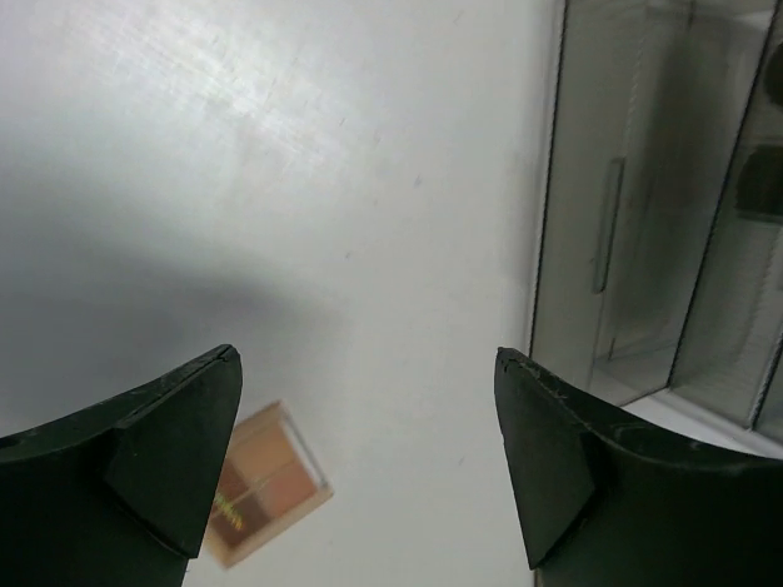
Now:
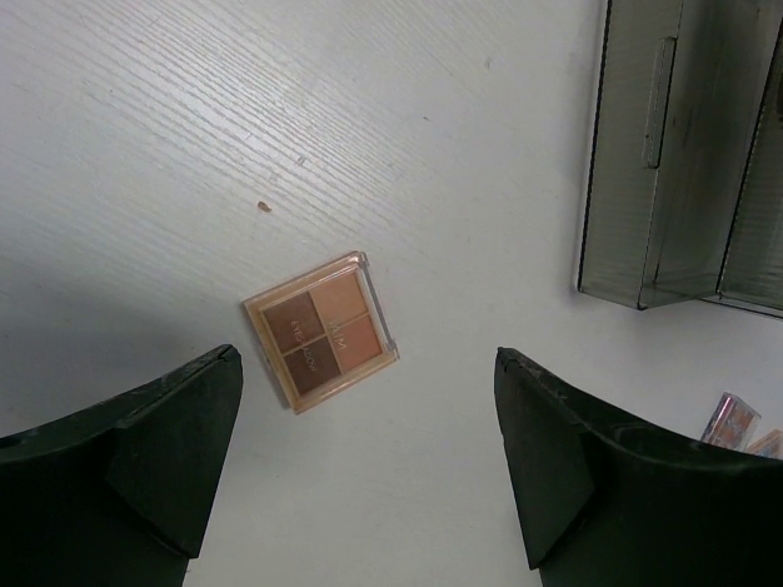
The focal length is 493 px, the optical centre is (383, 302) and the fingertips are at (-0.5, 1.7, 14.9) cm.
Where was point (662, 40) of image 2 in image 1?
[609, 164]
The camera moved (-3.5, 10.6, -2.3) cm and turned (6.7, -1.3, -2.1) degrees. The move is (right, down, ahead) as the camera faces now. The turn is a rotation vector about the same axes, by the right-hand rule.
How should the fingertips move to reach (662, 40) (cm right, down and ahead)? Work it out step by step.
Same point in image 1: (609, 164)
Lens distortion: small
Without the rotation = (609, 164) rotated by (-6.7, 1.3, 2.1) degrees = (621, 232)
Disparity in y = 232 − 40 = 192 px
Pixels from centre = 232 − 302 = -70 px
Depth = (focal length × move down − pixels from centre × move ahead) ÷ disparity = (493 × 10.6 − (-70) × (-2.3)) ÷ 192 = (5225.8 − 161) ÷ 192 = 5064.8 ÷ 192 = 26.4 cm
Right of the camera ≈ 15.2 cm
Down from the camera ≈ -14.2 cm
From the fingertips = (right, down, depth) − fingertips = (15.2, -14.2, 26.4) − (-0.5, 1.7, 14.9) = (15.7, -15.9, 11.5) cm
Would closing now pinch that exact spot? no
